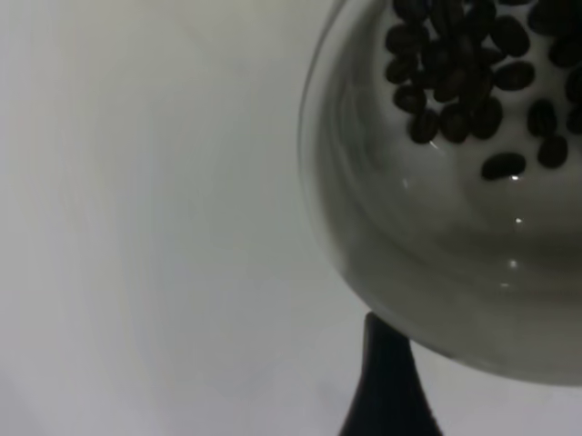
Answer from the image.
1. How much is the distance from point (21,245) to point (333,402)?
A. 231 millimetres
B. 567 millimetres
C. 362 millimetres
D. 147 millimetres
A
2. In this image, is point (27,376) over 200 millimetres away from the camera?
A. No
B. Yes
B
3. distance camera point (78,145)
A. 574 millimetres
B. 236 millimetres
C. 152 millimetres
D. 368 millimetres
B
4. Measure how far point (78,145) and point (27,376) are from each other.
A. 161 millimetres
B. 77 millimetres
A
5. Tell me the distance from the viewpoint to point (333,402).
A. 90 millimetres
B. 196 millimetres
C. 427 millimetres
D. 41 millimetres
A
6. In terms of distance from the camera, does point (508,28) exceed point (21,245)?
A. No
B. Yes
A
7. Checking: how far is point (258,394) from my camera right now?
A. 1729 millimetres
B. 499 millimetres
C. 268 millimetres
D. 929 millimetres
C
